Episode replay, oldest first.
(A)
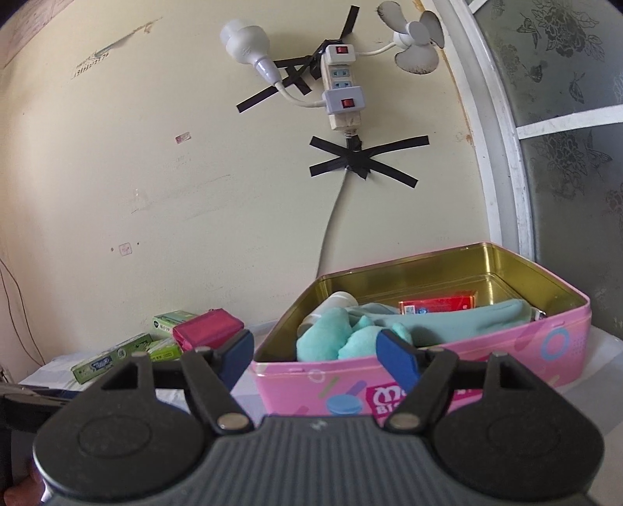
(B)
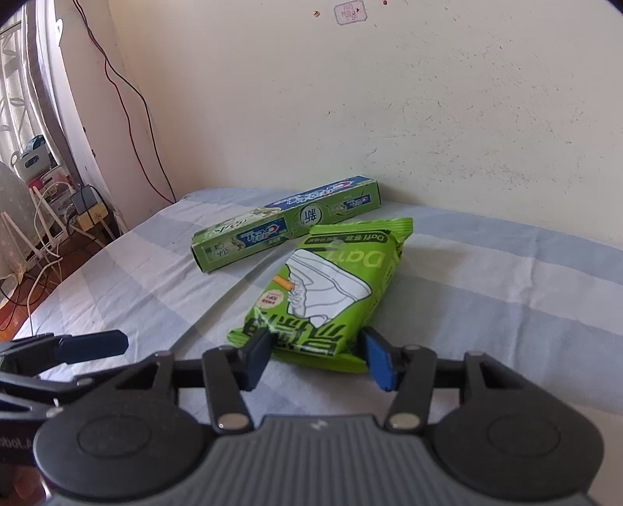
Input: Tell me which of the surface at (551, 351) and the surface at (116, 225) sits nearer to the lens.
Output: the surface at (551, 351)
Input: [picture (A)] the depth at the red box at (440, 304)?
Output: about 29.1 cm
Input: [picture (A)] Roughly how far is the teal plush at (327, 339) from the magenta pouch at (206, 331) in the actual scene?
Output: about 23.9 cm
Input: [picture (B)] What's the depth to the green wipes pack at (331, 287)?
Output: about 15.4 cm
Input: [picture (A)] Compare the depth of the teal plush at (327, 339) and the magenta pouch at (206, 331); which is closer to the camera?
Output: the teal plush
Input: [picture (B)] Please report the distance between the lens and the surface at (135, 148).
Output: about 53.9 cm
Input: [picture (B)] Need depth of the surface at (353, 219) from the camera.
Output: about 29.1 cm
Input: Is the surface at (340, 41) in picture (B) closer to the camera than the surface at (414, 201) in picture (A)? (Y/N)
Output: Y
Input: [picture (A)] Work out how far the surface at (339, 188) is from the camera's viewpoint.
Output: about 50.2 cm
